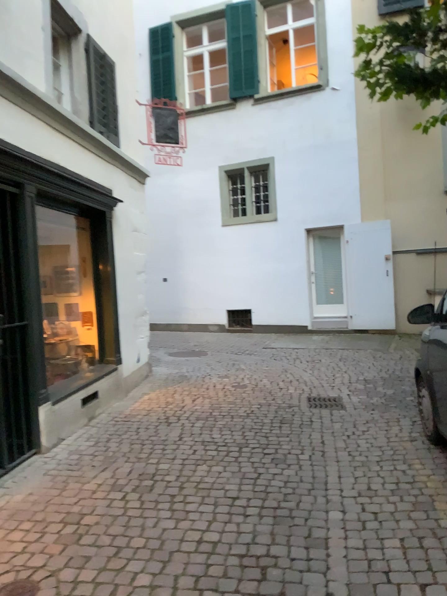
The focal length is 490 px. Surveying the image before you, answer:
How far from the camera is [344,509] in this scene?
9.45 feet

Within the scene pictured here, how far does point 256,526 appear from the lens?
2729 millimetres

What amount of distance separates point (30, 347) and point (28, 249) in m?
0.81

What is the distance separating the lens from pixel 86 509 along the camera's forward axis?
2975 mm

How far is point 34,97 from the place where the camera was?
4258 mm

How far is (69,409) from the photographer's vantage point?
4504 mm

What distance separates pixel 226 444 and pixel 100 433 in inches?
45.8

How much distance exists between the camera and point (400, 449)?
3.75 m

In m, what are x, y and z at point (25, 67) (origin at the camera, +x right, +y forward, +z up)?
(-1.66, 4.15, 1.88)

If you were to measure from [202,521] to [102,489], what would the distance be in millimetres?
824

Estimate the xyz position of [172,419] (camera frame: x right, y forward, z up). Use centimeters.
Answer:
(-49, 477, -123)

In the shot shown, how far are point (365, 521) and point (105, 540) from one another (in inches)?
56.0

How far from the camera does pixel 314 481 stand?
3289 millimetres

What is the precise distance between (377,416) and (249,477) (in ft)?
5.71

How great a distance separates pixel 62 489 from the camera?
3.27m

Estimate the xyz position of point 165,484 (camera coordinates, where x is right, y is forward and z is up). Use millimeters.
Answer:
(-384, 3309, -1293)

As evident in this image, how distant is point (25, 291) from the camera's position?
4062 mm
